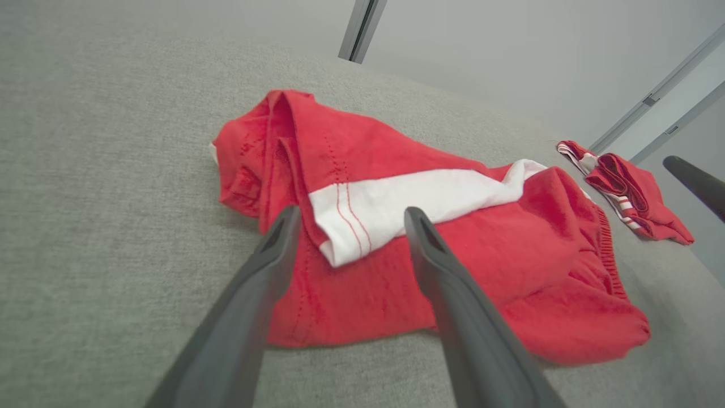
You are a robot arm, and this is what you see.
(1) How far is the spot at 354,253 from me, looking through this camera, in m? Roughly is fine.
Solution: 0.11 metres
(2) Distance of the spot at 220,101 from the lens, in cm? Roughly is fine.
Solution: 20 centimetres
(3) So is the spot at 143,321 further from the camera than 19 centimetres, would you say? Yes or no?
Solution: no
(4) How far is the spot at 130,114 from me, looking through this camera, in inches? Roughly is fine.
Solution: 6 inches
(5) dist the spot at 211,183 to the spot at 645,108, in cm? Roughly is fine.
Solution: 134 centimetres
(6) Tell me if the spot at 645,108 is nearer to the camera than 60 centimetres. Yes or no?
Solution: no
